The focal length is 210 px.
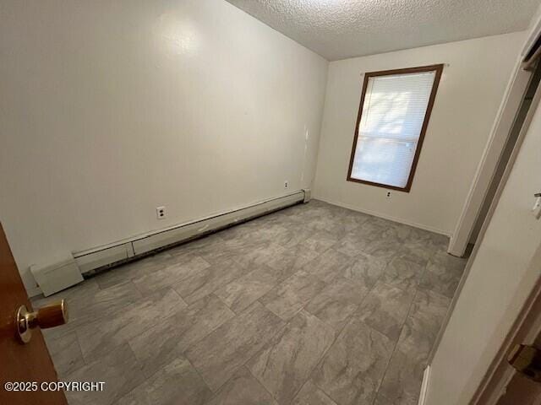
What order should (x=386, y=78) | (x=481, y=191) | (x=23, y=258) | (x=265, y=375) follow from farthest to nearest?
(x=386, y=78) > (x=481, y=191) > (x=23, y=258) > (x=265, y=375)

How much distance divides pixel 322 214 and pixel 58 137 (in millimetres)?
3171

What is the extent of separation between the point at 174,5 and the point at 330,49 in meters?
2.23

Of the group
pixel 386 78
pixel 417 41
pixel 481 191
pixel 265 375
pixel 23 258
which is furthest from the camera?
pixel 386 78

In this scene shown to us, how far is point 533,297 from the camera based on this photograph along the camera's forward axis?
38cm

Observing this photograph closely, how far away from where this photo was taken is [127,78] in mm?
1728

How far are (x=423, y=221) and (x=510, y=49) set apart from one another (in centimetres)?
218

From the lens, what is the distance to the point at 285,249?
2414 millimetres

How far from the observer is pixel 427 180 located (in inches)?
122

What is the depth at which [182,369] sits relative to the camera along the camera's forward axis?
1.16m

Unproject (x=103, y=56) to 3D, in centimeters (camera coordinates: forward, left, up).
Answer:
(159, 124, 109)

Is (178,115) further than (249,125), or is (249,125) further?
(249,125)

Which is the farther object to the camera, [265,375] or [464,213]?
[464,213]

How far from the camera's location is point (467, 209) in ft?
7.90

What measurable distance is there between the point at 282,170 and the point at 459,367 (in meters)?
3.05

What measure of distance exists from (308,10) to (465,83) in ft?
6.93

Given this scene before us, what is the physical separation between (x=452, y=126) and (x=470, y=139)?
0.26 metres

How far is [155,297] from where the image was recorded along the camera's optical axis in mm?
1626

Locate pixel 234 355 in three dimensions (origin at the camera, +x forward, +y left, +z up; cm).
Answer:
(125, 21, -90)

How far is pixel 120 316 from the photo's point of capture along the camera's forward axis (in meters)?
1.44

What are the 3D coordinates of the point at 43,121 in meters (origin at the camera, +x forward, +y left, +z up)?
(1.44, 1.52, 0.54)

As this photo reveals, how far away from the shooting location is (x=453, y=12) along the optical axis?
2.04 meters

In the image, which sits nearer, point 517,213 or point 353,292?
point 517,213
